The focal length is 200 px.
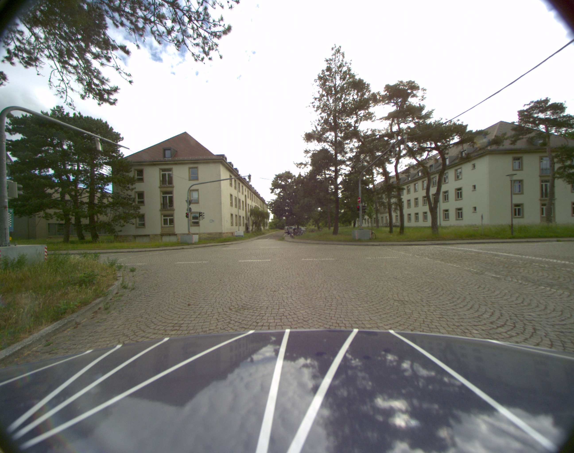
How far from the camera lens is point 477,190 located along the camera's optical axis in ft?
105

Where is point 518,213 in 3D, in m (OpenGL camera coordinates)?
(36.85, 2.38, -32.23)

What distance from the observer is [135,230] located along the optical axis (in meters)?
30.8

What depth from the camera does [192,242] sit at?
2085 cm

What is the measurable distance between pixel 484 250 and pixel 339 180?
16.5 metres

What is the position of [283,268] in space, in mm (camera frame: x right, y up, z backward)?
(-177, -1588, -8040)

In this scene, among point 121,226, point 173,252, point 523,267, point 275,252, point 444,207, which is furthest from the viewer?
point 444,207

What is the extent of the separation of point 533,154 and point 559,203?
8.14 metres

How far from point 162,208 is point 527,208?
181ft

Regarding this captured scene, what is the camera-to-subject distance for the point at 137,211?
2828 centimetres

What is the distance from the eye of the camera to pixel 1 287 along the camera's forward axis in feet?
17.4

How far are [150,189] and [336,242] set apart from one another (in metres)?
29.0

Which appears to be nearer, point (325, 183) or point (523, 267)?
point (523, 267)

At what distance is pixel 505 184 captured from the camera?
29.9 meters

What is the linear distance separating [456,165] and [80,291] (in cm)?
4812

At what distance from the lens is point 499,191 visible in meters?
30.0

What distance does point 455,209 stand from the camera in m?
36.4

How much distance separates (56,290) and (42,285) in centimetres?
77

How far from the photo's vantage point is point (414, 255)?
34.8ft

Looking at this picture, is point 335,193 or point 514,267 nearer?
point 514,267

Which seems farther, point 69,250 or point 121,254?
point 69,250

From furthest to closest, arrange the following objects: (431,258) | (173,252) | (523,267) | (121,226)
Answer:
(121,226) > (173,252) > (431,258) > (523,267)

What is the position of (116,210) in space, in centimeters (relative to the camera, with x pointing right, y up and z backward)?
(-2129, 228, -2502)
